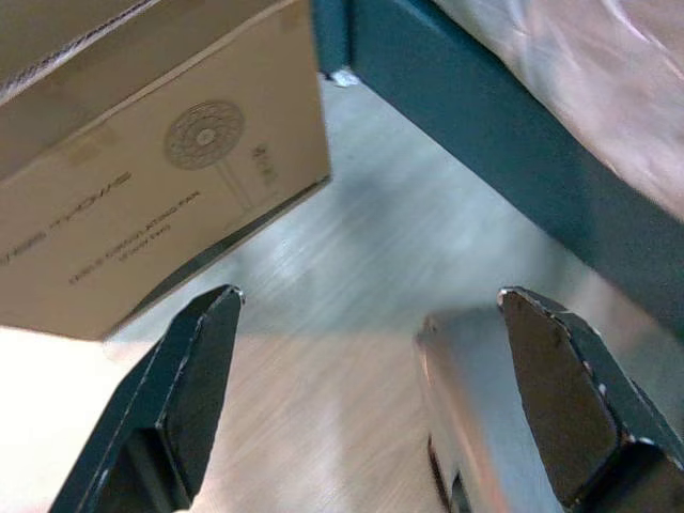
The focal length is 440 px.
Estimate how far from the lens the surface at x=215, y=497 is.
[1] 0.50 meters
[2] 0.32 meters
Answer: [1]
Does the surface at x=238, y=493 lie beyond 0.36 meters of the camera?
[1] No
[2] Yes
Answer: [2]
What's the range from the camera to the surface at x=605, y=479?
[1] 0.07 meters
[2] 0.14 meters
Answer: [1]
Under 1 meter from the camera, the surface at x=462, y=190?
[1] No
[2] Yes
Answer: [2]
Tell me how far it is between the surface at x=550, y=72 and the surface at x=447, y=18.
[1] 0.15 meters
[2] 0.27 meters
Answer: [1]
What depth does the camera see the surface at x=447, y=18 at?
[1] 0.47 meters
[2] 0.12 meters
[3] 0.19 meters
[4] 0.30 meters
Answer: [1]
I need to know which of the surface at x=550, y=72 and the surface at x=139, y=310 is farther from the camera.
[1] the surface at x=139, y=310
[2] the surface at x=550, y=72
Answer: [1]
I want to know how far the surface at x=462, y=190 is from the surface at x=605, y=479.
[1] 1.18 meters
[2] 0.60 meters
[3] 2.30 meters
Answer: [2]
